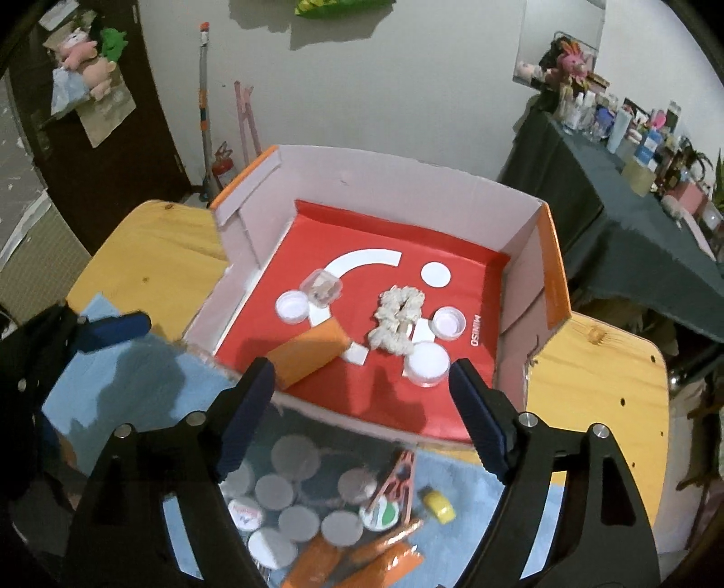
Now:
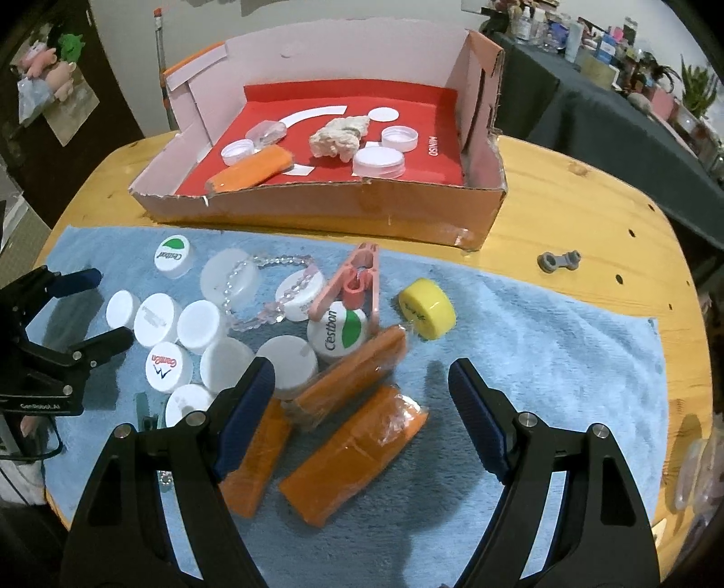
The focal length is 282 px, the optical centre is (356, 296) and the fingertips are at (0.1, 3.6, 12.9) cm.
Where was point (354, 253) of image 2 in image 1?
[398, 464]
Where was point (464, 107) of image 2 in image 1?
[511, 277]
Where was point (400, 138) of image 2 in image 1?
[449, 327]
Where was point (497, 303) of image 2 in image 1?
[487, 493]
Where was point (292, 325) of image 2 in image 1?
[350, 506]
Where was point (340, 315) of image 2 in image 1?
[382, 505]
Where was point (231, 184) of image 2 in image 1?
[292, 375]
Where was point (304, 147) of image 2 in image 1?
[358, 316]
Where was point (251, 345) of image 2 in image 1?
[319, 514]
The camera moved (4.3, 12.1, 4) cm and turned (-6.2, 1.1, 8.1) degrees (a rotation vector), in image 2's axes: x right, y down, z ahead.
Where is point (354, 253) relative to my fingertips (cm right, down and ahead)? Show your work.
Same point in image 1: (398, 464)
Lens distortion: too large to triangulate
Estimated depth ≈ 15.2 cm
Right of the camera = (x - centre x) · depth / focal length = (354 - 356) · 15.2 / 282 = -0.1 cm
Down from the camera = (y - centre y) · depth / focal length = (253 - 296) · 15.2 / 282 = -2.3 cm
Offset = (right, down, depth) - fingertips = (-0.1, -2.3, 15.2) - (0.1, 3.6, 12.9) = (-0.2, -5.9, 2.3) cm
Between the fingers? no
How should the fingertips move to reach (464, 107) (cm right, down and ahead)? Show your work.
Same point in image 1: (511, 277)
Lens distortion: too large to triangulate
Estimated depth ≈ 20.9 cm
Right of the camera ≈ 10.2 cm
Down from the camera ≈ -18.0 cm
Offset = (right, down, depth) - fingertips = (10.2, -18.0, 20.9) - (0.1, 3.6, 12.9) = (10.1, -21.6, 8.0) cm
Between the fingers? no
